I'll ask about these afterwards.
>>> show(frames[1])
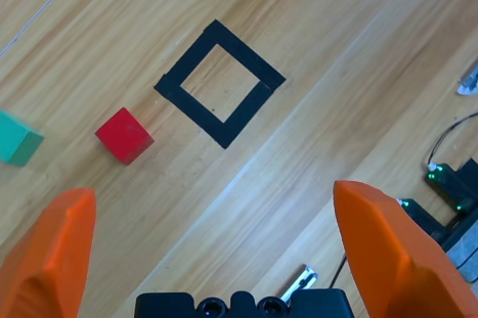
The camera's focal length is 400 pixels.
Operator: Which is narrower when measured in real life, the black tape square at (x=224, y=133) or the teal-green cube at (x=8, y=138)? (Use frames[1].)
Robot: The teal-green cube
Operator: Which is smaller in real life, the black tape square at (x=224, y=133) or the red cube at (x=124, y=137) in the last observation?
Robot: The red cube
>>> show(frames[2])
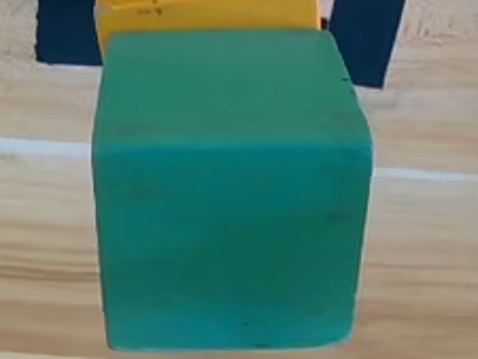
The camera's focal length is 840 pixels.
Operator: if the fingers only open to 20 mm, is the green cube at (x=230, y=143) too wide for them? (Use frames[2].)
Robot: Yes
